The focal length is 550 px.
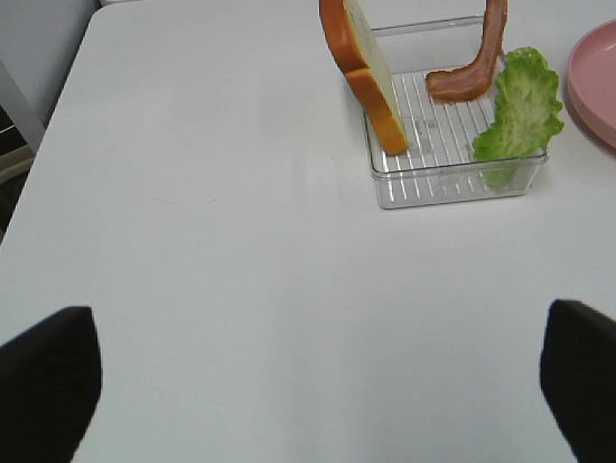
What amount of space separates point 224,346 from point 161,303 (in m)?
0.064

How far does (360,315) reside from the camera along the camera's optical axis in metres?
0.396

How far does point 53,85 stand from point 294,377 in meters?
0.427

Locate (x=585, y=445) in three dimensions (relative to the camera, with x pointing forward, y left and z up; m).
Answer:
(0.108, -0.053, -0.041)

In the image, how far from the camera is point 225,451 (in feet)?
1.151

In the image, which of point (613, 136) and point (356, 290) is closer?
point (356, 290)

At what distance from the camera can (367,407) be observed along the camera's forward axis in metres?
0.356

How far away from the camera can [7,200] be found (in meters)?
0.942

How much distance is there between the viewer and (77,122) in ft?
1.817

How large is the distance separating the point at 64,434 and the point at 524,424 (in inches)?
11.86

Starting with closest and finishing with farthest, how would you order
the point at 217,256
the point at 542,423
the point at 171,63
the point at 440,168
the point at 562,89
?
the point at 542,423 → the point at 440,168 → the point at 217,256 → the point at 562,89 → the point at 171,63

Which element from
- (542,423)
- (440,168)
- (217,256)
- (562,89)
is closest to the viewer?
(542,423)

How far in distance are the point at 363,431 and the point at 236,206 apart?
0.209m

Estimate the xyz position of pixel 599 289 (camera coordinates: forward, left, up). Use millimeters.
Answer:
(389, -204, -41)

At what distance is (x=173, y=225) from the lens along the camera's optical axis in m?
0.463

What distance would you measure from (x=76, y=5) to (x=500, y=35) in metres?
0.484

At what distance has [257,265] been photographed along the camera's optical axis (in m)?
0.430

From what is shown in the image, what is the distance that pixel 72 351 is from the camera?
0.110 metres

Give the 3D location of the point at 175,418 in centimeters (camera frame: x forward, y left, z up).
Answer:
(36.7, 8.5, -11.9)

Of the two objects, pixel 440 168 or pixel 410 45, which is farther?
pixel 410 45

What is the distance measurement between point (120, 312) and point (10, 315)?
0.084m

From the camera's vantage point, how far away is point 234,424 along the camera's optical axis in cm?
36.0
